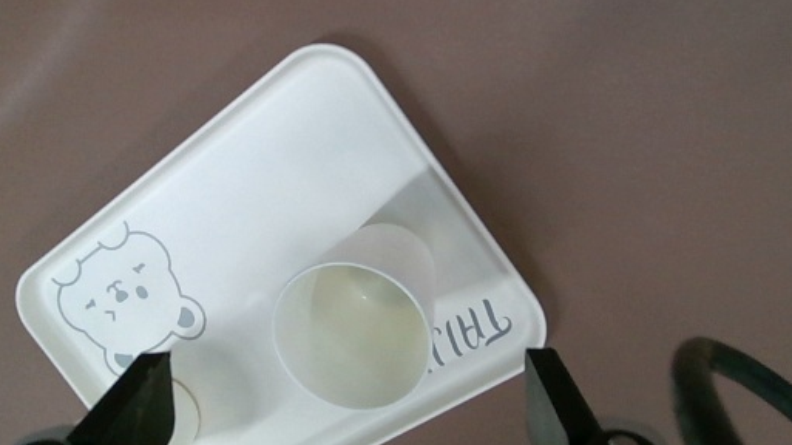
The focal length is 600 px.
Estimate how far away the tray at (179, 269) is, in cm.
37.7
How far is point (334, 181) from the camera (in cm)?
35.0
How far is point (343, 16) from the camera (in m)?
0.33
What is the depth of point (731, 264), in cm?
31.5
